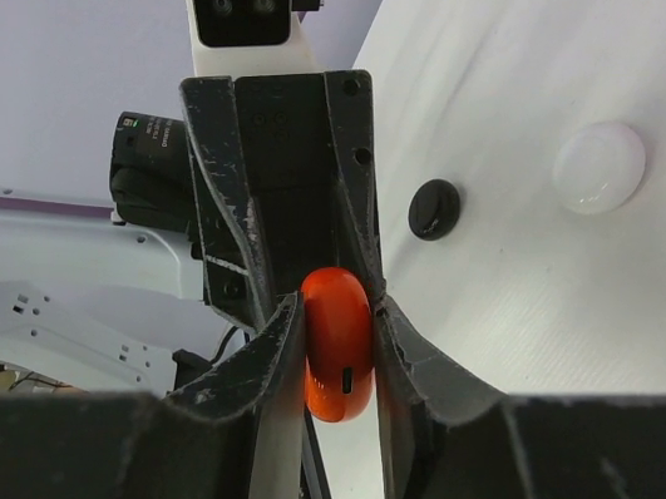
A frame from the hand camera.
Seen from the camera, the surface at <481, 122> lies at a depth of 37.1 centimeters.
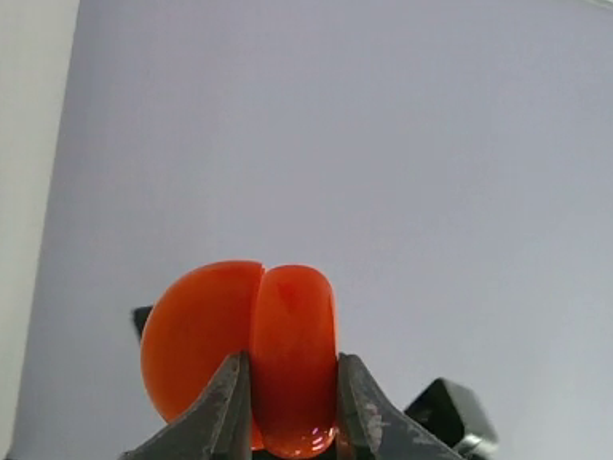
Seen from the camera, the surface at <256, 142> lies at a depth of 76.2 centimeters.
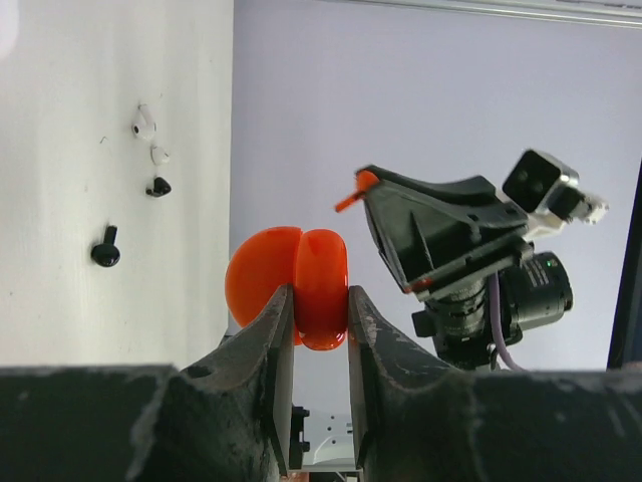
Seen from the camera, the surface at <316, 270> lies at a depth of 13.8 centimeters.
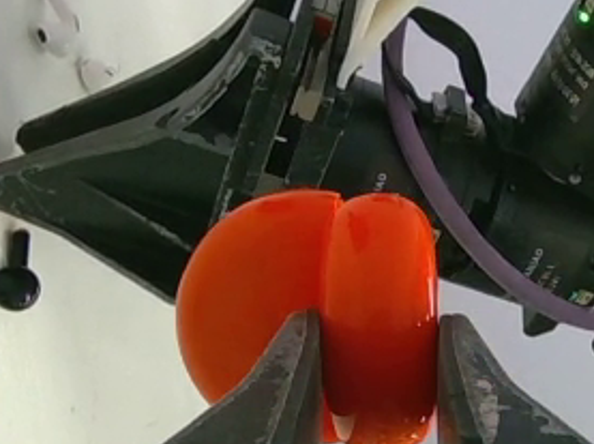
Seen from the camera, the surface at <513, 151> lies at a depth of 26.3 centimeters.
